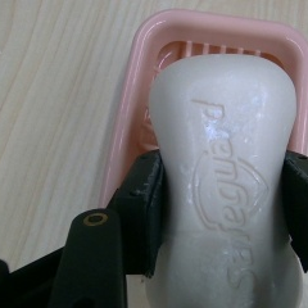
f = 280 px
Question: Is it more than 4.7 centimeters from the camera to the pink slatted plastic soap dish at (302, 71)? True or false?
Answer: True.

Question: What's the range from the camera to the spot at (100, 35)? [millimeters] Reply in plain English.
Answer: Relative to the camera, the spot at (100, 35) sits at a depth of 170 millimeters.

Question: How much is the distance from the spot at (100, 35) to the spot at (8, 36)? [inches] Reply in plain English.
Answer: distance from the spot at (100, 35) to the spot at (8, 36) is roughly 2.2 inches

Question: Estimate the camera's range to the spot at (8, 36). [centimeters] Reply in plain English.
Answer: The distance between the lens and the spot at (8, 36) is 18.0 centimeters.

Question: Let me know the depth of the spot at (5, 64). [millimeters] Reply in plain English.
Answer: The distance from the camera to the spot at (5, 64) is 177 millimeters.

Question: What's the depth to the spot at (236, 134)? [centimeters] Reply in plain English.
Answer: The estimated depth of the spot at (236, 134) from the camera is 7.1 centimeters.

